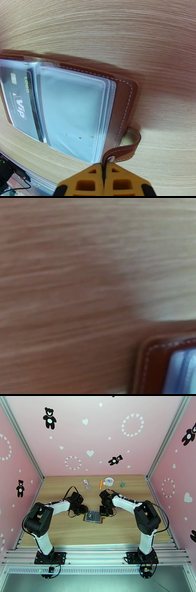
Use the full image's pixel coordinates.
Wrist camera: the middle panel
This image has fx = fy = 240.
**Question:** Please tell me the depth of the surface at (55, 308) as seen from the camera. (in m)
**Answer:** 0.074 m

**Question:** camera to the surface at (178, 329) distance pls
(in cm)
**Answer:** 9.2 cm

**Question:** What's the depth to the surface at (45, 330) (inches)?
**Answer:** 2.9 in

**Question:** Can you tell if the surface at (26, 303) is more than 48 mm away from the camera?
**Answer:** yes

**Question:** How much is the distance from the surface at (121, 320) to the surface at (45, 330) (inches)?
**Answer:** 1.0 in

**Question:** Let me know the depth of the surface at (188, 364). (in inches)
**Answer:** 3.4 in

